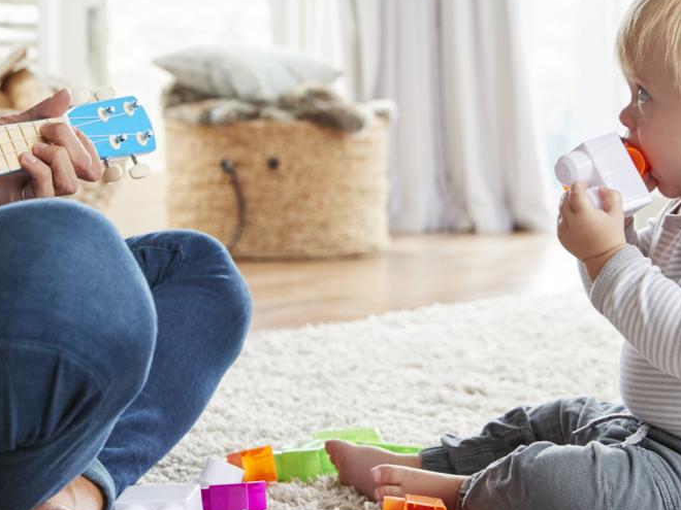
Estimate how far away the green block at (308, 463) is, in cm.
153.6
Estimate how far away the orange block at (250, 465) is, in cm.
151.9
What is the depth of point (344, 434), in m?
1.620
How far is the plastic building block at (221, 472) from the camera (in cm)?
145.8
